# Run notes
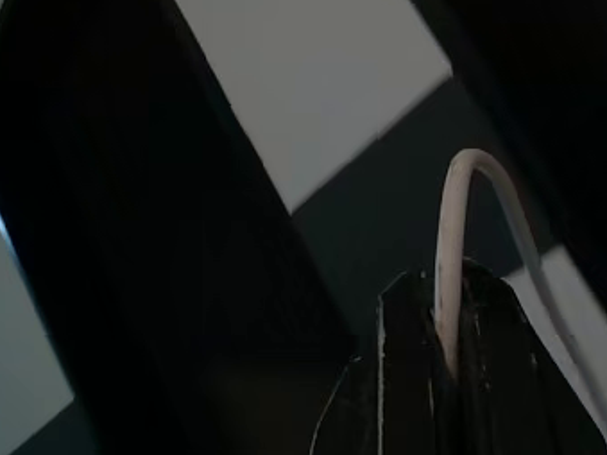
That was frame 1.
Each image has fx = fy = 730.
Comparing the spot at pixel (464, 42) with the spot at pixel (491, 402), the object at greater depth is the spot at pixel (464, 42).
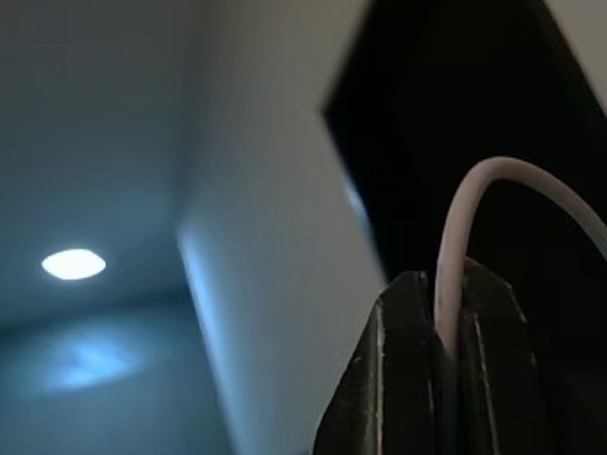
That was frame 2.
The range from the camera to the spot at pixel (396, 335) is 8.3 cm.
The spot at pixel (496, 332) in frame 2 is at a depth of 8.4 cm.
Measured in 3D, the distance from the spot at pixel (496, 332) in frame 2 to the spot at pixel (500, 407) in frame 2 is 1.2 cm.
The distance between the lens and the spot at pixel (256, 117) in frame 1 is 94.4 cm.
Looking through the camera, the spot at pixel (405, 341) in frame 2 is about 8.3 cm away.
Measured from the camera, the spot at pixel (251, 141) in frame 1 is 99.3 cm away.
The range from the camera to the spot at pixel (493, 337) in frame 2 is 8.3 cm.
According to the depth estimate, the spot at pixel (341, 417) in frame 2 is 7.8 cm from the camera.
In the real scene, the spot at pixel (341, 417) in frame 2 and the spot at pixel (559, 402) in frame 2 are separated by 2.3 cm, point to point.
